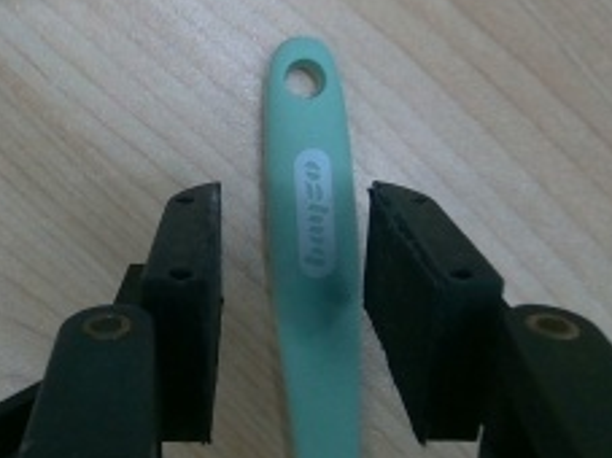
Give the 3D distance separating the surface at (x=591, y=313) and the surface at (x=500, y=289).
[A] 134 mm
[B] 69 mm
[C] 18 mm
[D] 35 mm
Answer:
[B] 69 mm
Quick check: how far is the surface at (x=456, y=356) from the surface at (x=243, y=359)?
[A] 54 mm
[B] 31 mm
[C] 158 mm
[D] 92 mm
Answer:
[A] 54 mm
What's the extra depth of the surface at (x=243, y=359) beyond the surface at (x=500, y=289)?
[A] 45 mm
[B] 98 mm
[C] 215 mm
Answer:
[A] 45 mm
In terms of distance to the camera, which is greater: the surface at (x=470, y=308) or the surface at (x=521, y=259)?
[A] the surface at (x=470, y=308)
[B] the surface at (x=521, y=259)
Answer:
[B] the surface at (x=521, y=259)
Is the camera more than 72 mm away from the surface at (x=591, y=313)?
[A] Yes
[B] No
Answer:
[A] Yes
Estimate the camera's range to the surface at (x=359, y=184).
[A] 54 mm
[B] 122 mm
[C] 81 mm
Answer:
[B] 122 mm
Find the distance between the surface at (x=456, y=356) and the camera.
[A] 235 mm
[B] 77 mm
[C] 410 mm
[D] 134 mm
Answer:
[B] 77 mm
